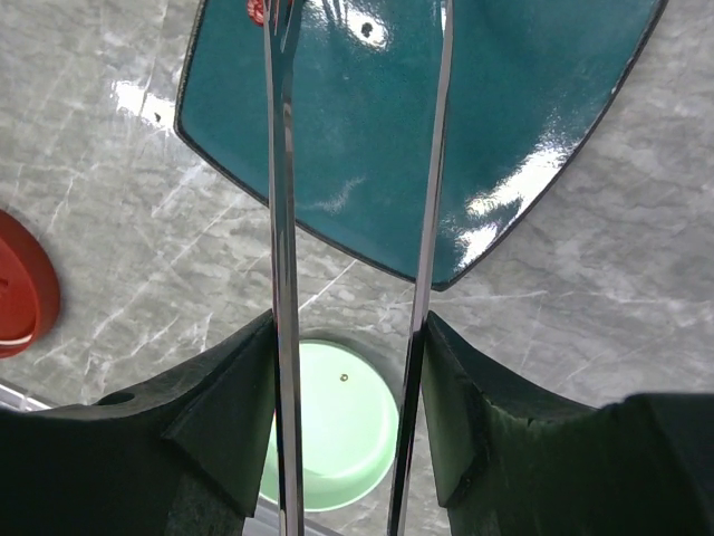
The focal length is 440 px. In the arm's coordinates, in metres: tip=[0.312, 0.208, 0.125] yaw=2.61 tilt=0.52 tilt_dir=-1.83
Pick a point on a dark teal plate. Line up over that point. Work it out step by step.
Dark teal plate: at (541, 66)
Spot straight below the gripper: (384, 236)
Error right in the image ≈ 0.071 m
Error up in the image ≈ 0.083 m
Image right, in the arm's axes = (cos(yaw), sin(yaw)) = (cos(2.61), sin(2.61)) = (-0.862, 0.507)
Image up, in the arm's axes = (-sin(yaw), cos(yaw)) = (-0.507, -0.862)
Move = error right × image right + error up × image up = 0.071 × (-0.862, 0.507) + 0.083 × (-0.507, -0.862) = (-0.103, -0.036) m
Goal = tip + move = (0.312, 0.208) + (-0.103, -0.036) = (0.209, 0.172) m
Distance to move = √((-0.103)² + (-0.036)²) = 0.109 m
Lined up before the move (within 0.02 m)? 0.109 ≥ 0.02, so no
